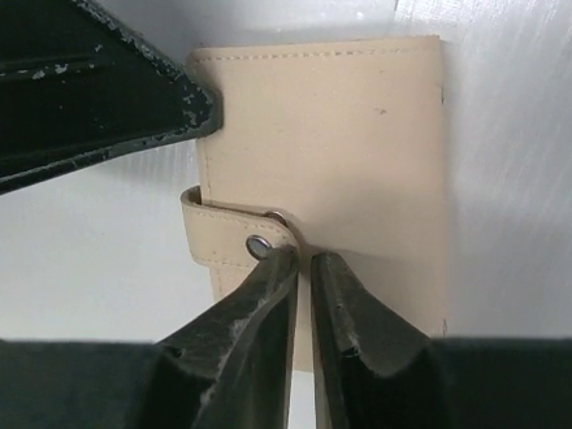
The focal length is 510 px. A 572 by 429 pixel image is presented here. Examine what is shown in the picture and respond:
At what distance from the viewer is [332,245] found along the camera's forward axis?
0.159m

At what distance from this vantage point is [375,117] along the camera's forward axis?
13.9 centimetres

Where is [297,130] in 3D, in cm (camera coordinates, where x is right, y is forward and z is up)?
(0.3, 14.8, 2.4)

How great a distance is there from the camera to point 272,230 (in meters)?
0.160

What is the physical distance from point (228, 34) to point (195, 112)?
32mm

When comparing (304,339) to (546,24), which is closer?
(546,24)

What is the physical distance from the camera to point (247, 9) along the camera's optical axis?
157mm

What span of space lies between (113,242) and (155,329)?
1.57 inches

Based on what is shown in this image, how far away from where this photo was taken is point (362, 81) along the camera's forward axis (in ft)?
0.446

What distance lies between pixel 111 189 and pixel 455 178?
12.7 centimetres

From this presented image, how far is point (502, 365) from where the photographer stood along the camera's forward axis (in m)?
0.033

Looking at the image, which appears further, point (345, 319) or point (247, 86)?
point (247, 86)

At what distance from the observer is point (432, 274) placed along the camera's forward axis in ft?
0.506

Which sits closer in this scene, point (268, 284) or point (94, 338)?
point (268, 284)

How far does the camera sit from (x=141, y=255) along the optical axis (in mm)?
204

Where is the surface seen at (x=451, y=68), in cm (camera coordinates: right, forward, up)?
(4.7, 14.2, 4.2)

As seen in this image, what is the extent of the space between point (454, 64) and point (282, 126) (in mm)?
52
